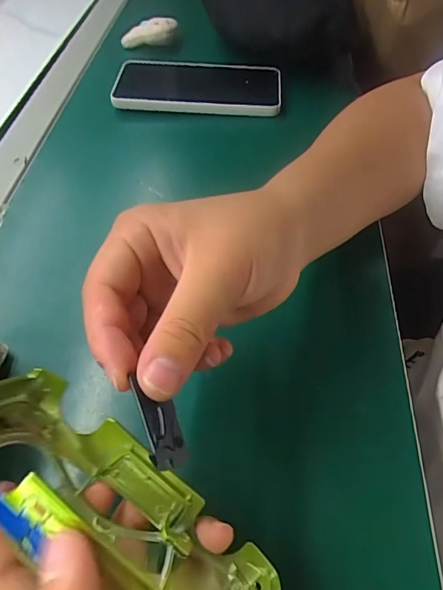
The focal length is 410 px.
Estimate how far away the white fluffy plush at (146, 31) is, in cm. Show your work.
Edge pixels: (122, 37), (177, 32)
Real size parallel to the image plane ≈ 6.6 cm
Size in pixels = √((177 − 122)² + (37 − 32)²) = 55 px
Distance = focal length × real size / size in pixels = 410 × 6.6 / 55 = 49.2 cm
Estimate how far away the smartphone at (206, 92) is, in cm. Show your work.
Edge pixels: (113, 85), (281, 92)
Real size parallel to the image plane ≈ 17.6 cm
Size in pixels = √((281 − 113)² + (92 − 85)²) = 168 px
Distance = focal length × real size / size in pixels = 410 × 17.6 / 168 = 43.0 cm
